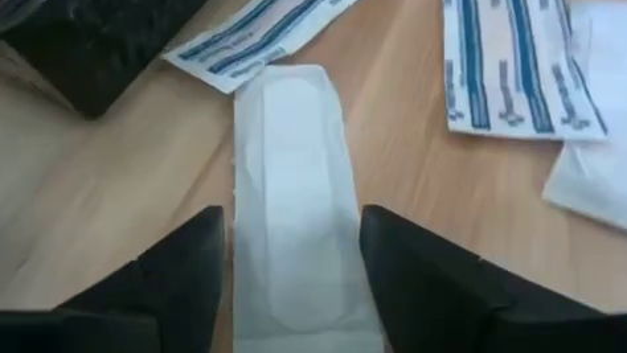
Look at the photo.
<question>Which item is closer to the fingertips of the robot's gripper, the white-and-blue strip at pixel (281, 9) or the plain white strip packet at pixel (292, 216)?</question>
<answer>The plain white strip packet.</answer>
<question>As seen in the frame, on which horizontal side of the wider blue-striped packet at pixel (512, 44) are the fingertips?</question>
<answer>Left.</answer>
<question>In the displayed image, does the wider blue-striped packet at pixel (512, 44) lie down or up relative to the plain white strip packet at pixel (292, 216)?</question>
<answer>Up.</answer>
